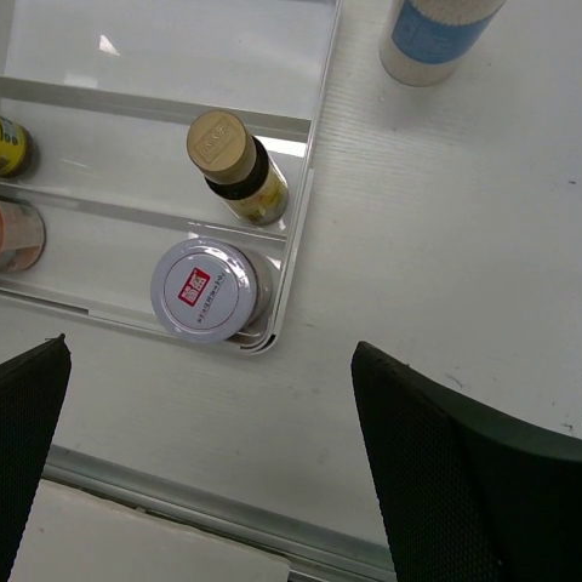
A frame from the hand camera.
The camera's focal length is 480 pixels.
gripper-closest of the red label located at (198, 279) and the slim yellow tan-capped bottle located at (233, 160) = slim yellow tan-capped bottle
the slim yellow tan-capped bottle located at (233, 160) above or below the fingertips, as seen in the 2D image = above
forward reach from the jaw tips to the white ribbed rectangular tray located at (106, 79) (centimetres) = 29
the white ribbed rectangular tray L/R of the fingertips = left
